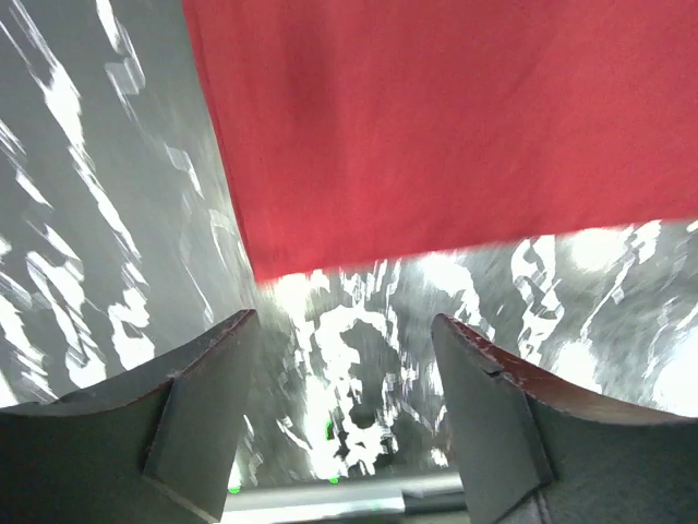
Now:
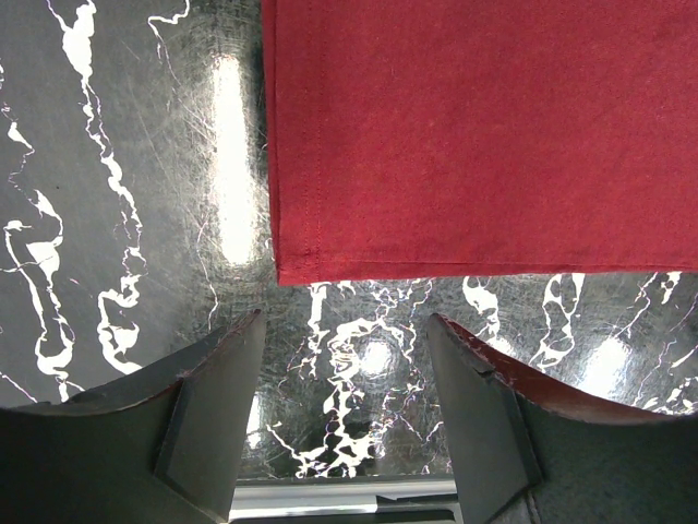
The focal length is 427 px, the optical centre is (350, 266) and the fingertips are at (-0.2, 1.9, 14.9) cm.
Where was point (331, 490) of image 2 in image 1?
[356, 490]
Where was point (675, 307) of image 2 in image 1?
[663, 260]
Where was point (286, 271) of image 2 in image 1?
[260, 271]
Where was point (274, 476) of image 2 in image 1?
[297, 476]
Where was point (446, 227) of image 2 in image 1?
[396, 212]
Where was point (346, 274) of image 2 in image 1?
[314, 267]
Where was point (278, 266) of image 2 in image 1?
[253, 268]
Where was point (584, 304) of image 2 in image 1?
[559, 270]
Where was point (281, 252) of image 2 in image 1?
[252, 255]
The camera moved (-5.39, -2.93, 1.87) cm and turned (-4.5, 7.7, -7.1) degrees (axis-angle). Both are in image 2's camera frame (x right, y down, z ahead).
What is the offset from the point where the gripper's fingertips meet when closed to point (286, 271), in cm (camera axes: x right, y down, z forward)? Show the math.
Same point in image 1: (260, 271)
Lens distortion: small
With the camera's turn undone = (260, 271) rotated by (4.5, -7.7, 7.1) degrees = (200, 222)
Parallax in x = 200 − 286 = -86 px
Pixels from centre = 200 − 350 = -150 px
Depth = (focal length × move right − pixels from centre × move ahead) / parallax = (427 × (-5.39) − (-150) × 1.87) / (-86) = (-2301.53 − (-280.5)) / (-86) = -2021.03 / (-86) = 23.5 cm
Right of the camera = (x − centre x) × depth / focal length = (286 − 350) × 23.5 / 427 = -3.5 cm
Down from the camera = (y − centre y) × depth / focal length = (271 − 266) × 23.5 / 427 = 0.3 cm
From the fingertips = (right, down, depth) − fingertips = (-3.5, 0.3, 23.5) − (-0.2, 1.9, 14.9) = (-3.3, -1.6, 8.6) cm
Between the fingers? no
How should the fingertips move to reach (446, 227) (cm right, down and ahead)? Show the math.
Same point in image 1: (396, 212)
Lens distortion: small
With the camera's turn undone = (396, 212) rotated by (4.5, -7.7, 7.1) degrees = (347, 181)
Parallax in x = 347 − 446 = -99 px
Pixels from centre = 347 − 350 = -3 px
Depth = (focal length × move right − pixels from centre × move ahead) / parallax = (427 × (-5.39) − (-3) × 1.87) / (-99) = (-2301.53 − (-5.61)) / (-99) = -2295.92 / (-99) = 23.2 cm
Right of the camera = (x − centre x) × depth / focal length = (446 − 350) × 23.2 / 427 = 5.2 cm
Down from the camera = (y − centre y) × depth / focal length = (227 − 266) × 23.2 / 427 = -2.1 cm
From the fingertips = (right, down, depth) − fingertips = (5.2, -2.1, 23.2) − (-0.2, 1.9, 14.9) = (5.4, -4.0, 8.3) cm
Between the fingers? no
